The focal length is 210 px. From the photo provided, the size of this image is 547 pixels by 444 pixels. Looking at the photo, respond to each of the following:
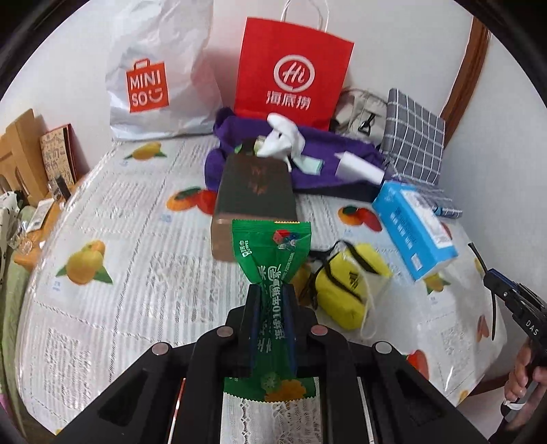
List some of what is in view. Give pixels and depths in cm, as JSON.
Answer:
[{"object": "bronze tin box", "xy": [255, 198], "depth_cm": 19.8}, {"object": "blue tissue pack", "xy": [414, 225], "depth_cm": 24.8}, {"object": "purple bag", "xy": [328, 150], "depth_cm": 43.8}, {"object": "yellow pouch", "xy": [345, 294], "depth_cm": 19.1}, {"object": "white plastic bag", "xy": [154, 79], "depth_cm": 23.7}, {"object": "green snack packet", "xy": [272, 253], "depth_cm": 13.5}]

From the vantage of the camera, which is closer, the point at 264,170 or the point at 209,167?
the point at 264,170

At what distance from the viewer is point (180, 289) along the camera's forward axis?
0.189 m

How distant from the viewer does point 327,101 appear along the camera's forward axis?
38.7 cm

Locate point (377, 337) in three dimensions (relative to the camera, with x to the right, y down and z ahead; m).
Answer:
(0.119, 0.111, 0.192)

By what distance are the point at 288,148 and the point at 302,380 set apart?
11.79 inches

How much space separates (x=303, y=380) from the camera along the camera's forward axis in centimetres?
8.9

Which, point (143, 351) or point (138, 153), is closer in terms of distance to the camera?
point (143, 351)

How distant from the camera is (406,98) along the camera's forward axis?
344mm

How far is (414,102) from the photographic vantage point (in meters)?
0.357

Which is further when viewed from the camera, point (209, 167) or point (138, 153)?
point (138, 153)

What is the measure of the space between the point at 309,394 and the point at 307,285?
5.10 inches

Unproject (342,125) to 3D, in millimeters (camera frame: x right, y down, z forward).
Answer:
(181, -279, 449)

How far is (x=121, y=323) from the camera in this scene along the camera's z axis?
15.0 cm

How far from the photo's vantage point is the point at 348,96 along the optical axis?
409 millimetres

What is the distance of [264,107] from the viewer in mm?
395

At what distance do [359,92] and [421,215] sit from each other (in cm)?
33.5

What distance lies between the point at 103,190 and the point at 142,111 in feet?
0.535
